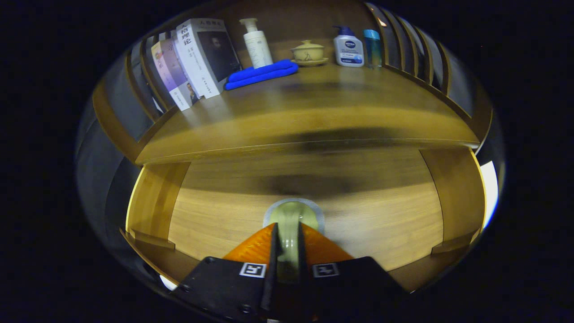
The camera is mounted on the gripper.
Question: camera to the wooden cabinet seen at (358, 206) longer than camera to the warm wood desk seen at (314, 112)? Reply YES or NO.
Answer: YES.

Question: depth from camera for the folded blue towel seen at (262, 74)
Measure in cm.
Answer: The folded blue towel seen at (262, 74) sits about 19.6 cm away.

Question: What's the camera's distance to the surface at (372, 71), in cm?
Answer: It's 19.4 cm away.

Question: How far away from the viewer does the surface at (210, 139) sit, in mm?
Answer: Roughly 118 mm.

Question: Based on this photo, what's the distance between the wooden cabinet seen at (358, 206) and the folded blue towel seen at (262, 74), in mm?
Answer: Looks like 274 mm.

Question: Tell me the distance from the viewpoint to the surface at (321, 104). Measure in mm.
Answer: Approximately 118 mm.

